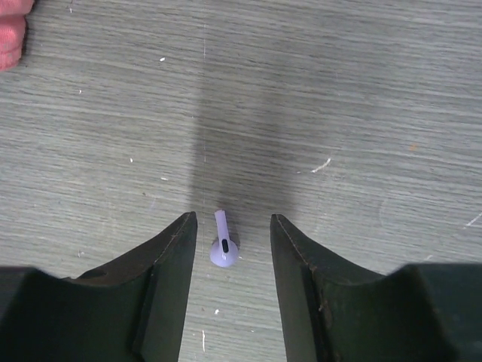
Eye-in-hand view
What's the fingertip-to-target distance if the target is the earbud located at column 223, row 254?
A: 0.005 m B: 0.009 m C: 0.015 m D: 0.026 m
D: 0.026 m

